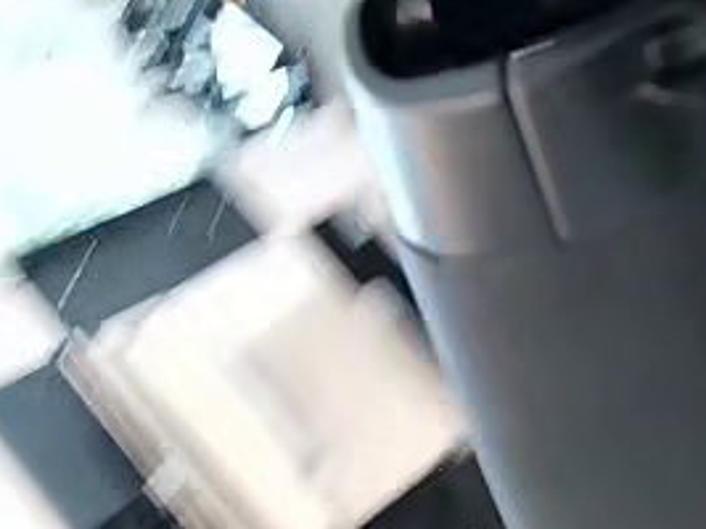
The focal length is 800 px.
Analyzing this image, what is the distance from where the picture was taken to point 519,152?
0.160 feet

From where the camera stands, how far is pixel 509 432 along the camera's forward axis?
2.32 inches

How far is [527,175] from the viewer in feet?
0.161

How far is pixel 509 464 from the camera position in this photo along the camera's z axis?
6.1cm

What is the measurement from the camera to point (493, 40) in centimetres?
5.1

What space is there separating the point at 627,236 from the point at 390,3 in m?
0.022

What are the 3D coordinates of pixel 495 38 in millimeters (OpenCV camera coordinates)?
(9, -15, 51)

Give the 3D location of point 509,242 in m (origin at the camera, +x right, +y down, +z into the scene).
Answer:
(0.010, -0.001, 0.052)

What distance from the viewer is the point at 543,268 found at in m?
0.052

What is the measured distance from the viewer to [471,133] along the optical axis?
49 millimetres

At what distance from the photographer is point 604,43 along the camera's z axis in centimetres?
4.6

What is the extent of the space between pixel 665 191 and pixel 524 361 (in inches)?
0.62

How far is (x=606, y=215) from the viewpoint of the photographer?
0.161ft

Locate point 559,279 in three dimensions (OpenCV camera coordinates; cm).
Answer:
(1.4, 0.1, 5.2)
